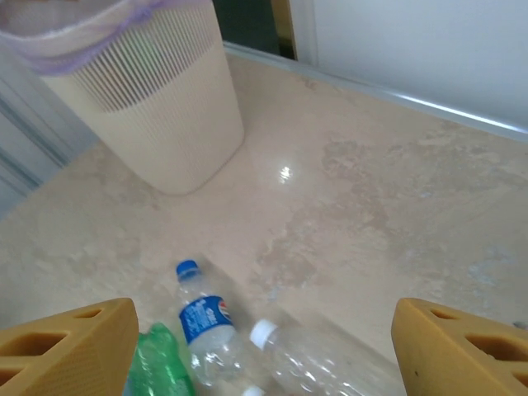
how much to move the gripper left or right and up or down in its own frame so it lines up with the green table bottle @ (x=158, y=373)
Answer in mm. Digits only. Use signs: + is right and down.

[-115, 257]

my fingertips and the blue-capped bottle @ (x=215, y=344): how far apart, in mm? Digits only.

296

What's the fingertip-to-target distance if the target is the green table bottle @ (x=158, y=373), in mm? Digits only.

322

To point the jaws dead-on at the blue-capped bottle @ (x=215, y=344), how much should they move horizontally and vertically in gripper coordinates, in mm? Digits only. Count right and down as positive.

[-54, 233]

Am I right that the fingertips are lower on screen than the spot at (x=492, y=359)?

no

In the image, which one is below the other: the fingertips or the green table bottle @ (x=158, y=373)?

the green table bottle @ (x=158, y=373)

